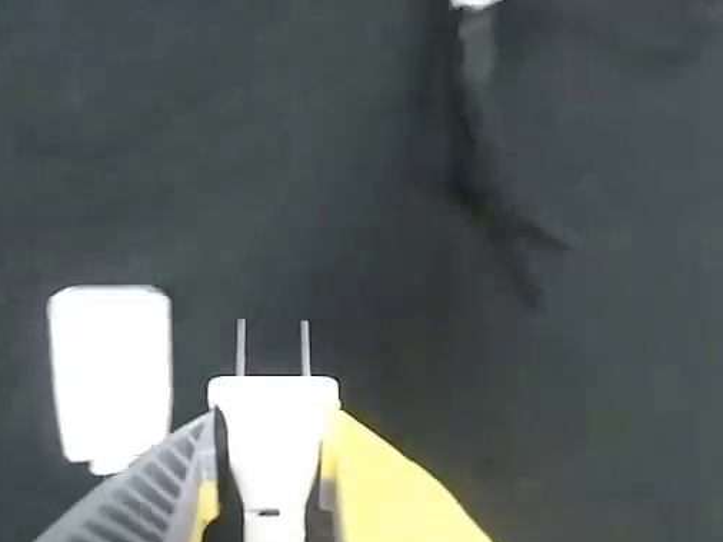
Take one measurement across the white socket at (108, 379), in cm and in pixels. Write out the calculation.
True size ≈ 3.7 cm
Edges: (52, 381), (172, 378)
Apparent size = √((172 - 52)² + (381 - 378)²) = 120 px
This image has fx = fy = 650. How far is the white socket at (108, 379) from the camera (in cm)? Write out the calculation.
Depth = focal length × true size / apparent size = 650 × 3.7 / 120 = 20.0 cm
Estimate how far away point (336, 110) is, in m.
0.223
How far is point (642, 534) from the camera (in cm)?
32.5
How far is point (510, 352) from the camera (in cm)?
27.1
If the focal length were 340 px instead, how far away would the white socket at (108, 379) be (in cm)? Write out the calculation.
Depth = focal length × true size / apparent size = 340 × 3.7 / 120 = 10.5 cm
